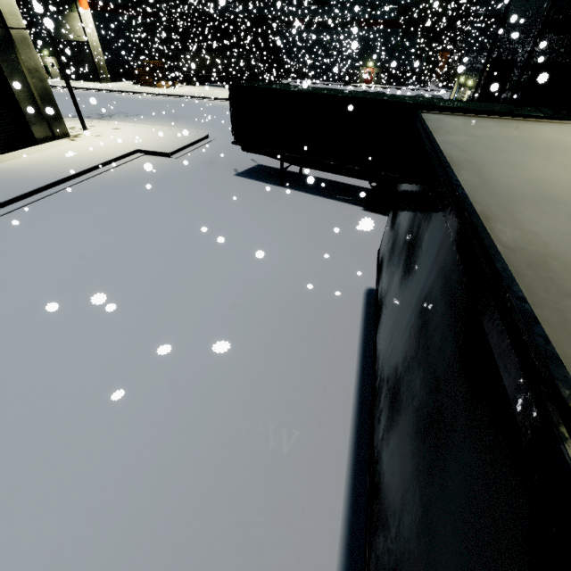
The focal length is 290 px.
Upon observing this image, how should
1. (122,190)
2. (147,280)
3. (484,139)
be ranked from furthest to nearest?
1. (122,190)
2. (147,280)
3. (484,139)

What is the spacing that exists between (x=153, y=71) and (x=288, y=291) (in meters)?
45.0

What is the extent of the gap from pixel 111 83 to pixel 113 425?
51375 millimetres

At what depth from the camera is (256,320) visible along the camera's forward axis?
6527 mm

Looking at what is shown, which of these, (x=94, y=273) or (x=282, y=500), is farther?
(x=94, y=273)

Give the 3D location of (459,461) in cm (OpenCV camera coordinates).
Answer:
(84, 86, 139)

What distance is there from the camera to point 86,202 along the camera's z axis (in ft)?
36.1

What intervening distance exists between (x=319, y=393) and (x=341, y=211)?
7.75m

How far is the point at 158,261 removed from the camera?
818 centimetres

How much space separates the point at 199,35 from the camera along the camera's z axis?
4569cm

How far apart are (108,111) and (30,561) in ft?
104

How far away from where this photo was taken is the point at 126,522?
12.2 feet

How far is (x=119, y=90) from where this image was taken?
34562 millimetres

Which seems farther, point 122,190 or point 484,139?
point 122,190

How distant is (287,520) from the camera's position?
3.78 metres

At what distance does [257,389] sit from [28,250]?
27.3 ft

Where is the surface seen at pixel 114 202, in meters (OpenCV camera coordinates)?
(-6.63, -3.20, 11.08)

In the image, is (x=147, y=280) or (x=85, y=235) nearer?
(x=147, y=280)

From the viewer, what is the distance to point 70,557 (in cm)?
346

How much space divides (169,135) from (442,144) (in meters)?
19.6

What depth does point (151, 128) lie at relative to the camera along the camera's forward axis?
19.8 metres

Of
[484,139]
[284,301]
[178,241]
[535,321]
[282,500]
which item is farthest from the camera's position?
[178,241]

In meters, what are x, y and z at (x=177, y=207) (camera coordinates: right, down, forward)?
(-4.12, -2.99, 10.95)
